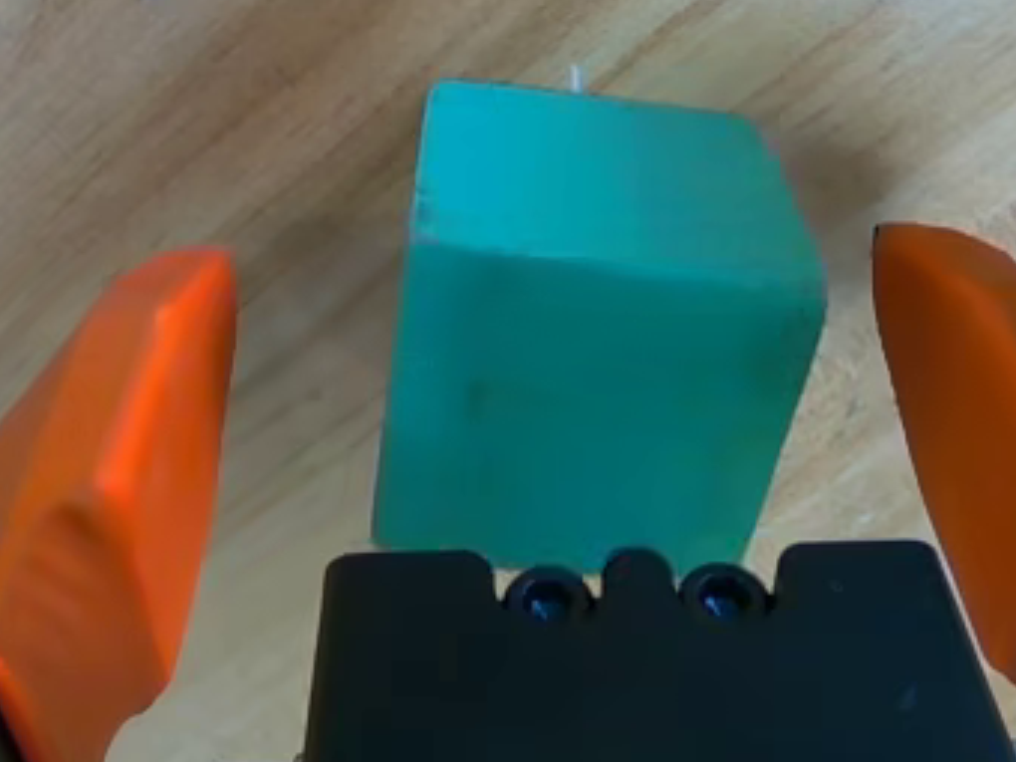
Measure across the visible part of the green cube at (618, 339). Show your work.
Real size: about 3.9 cm
Edge pixels: (402, 312), (808, 364)
Size in pixels = sqrt((808 - 402)^2 + (364 - 312)^2) = 409 px
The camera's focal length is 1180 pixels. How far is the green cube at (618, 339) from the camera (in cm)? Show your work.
Depth = focal length * real size / size in pixels = 1180 * 3.9 / 409 = 11.3 cm
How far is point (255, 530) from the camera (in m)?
0.181
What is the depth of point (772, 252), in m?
0.115
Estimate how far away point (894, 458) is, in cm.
17.2
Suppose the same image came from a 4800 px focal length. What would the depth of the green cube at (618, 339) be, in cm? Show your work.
Depth = focal length * real size / size in pixels = 4800 * 3.9 / 409 = 45.8 cm
